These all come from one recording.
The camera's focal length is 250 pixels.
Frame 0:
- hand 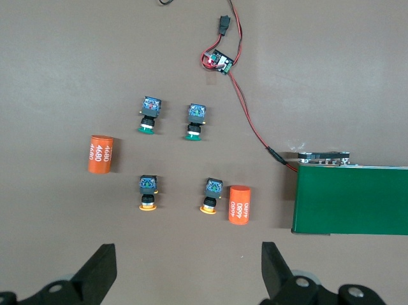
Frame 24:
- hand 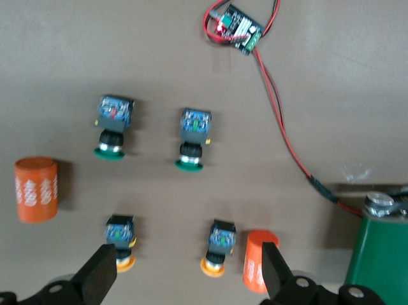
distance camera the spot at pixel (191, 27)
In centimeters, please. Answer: It's roughly 29.0 cm from the lens.
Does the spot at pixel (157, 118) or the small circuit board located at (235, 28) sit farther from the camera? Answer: The spot at pixel (157, 118) is the farther one.
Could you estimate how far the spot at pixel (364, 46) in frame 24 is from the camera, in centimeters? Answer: 29.7 cm or so.
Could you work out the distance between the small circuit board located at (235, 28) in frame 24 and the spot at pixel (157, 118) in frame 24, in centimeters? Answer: Approximately 14.5 cm.
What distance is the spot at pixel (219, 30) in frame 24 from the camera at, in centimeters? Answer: The depth is 28.2 cm.
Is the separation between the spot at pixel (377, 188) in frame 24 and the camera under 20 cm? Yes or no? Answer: no
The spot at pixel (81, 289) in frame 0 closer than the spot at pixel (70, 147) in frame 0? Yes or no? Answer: yes
